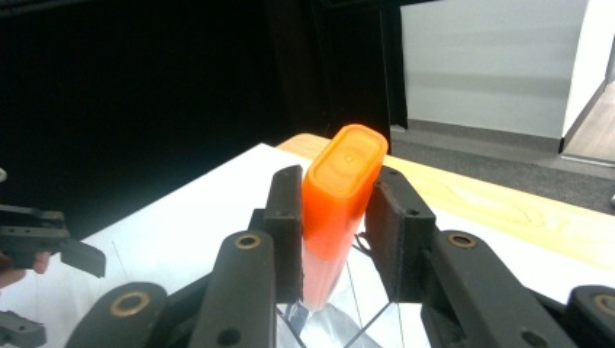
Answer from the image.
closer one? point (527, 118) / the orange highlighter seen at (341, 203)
orange highlighter seen at (341, 203)
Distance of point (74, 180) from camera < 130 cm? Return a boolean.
true
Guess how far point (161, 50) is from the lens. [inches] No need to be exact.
37
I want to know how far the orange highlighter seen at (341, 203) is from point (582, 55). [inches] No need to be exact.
64
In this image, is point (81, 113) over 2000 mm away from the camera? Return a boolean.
false
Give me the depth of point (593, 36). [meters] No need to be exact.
1.27
